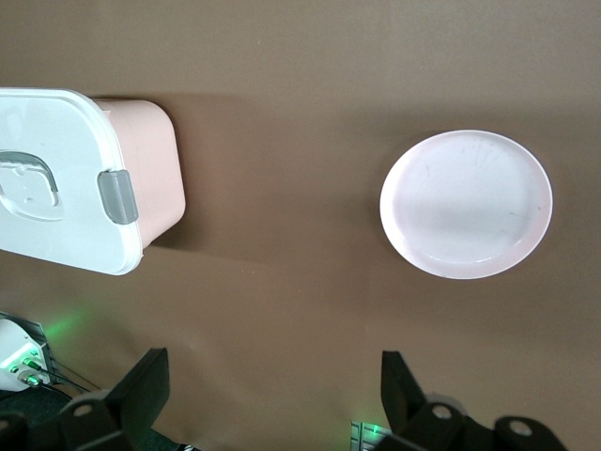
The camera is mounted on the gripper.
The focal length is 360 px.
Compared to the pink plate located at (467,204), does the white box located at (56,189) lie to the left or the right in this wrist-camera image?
left
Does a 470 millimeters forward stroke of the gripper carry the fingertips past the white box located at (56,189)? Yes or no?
yes
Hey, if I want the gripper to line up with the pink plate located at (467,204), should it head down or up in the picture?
up
